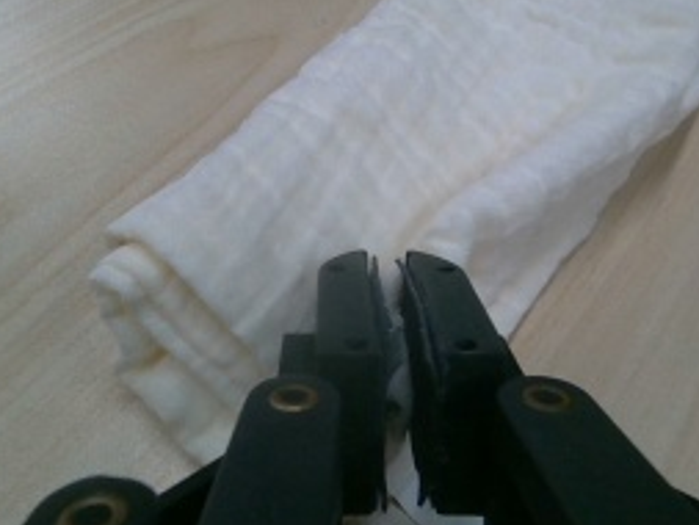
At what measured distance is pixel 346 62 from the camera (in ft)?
0.459

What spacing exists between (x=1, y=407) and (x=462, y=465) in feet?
0.269

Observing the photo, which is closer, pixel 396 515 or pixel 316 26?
pixel 396 515

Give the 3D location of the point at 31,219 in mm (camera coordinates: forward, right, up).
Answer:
(126, -68, 9)

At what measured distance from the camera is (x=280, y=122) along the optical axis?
0.119 metres

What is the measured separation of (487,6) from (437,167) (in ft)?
0.234

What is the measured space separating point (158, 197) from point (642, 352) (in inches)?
4.00

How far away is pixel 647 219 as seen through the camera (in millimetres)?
147

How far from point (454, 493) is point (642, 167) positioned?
4.51 inches

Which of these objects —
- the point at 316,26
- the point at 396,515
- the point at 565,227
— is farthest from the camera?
the point at 316,26

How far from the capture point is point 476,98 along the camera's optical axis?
146 millimetres

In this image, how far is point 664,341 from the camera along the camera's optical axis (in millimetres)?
129

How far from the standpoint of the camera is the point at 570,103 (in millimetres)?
152

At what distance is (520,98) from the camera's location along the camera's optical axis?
0.150 metres

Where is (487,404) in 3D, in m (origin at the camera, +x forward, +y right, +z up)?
(0.074, 0.017, -0.018)

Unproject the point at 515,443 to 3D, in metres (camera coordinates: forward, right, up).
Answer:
(0.065, 0.018, -0.020)

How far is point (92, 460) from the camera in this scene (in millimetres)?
102

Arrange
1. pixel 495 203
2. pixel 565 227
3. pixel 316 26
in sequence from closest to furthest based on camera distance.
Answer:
pixel 495 203, pixel 565 227, pixel 316 26

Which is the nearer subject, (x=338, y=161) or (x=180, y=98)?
(x=338, y=161)

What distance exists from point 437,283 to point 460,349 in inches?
0.64

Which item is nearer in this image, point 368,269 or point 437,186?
point 368,269

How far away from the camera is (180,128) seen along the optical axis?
0.145 meters

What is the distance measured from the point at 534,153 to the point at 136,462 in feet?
0.327
